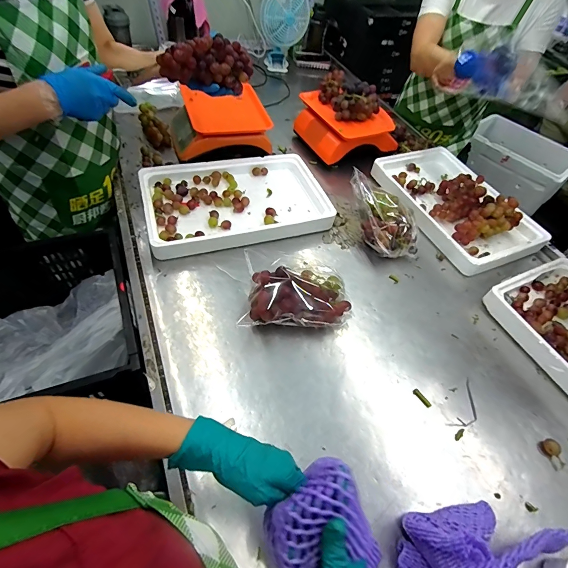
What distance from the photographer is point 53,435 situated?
1.047 feet

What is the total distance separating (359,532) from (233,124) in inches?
41.73

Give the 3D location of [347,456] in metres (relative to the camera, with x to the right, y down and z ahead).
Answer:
(0.110, 0.298, 0.577)

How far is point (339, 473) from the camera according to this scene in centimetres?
29.5

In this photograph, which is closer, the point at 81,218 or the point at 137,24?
the point at 81,218

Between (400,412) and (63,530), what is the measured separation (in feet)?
1.92

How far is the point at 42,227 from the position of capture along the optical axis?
0.92 m

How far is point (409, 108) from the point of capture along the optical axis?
143.2 cm

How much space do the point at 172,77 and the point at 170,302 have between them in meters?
0.51

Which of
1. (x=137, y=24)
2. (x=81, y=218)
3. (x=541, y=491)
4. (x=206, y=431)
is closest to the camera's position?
(x=206, y=431)

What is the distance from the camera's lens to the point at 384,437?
60.4cm

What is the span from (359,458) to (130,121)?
1232 millimetres

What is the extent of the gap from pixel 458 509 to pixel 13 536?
605mm

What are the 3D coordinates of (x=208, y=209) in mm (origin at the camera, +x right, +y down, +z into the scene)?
(-205, -204, 911)

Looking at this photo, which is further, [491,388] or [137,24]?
[137,24]

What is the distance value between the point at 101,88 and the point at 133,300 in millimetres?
428

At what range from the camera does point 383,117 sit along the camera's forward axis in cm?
115.1

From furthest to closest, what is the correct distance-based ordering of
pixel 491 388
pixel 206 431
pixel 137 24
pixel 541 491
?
pixel 137 24, pixel 491 388, pixel 541 491, pixel 206 431

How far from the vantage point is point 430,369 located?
27.76 inches

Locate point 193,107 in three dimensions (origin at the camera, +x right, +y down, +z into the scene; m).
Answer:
(-0.288, -0.562, 1.061)

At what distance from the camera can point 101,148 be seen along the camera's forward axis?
85.4cm

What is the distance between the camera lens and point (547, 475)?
60.6 centimetres
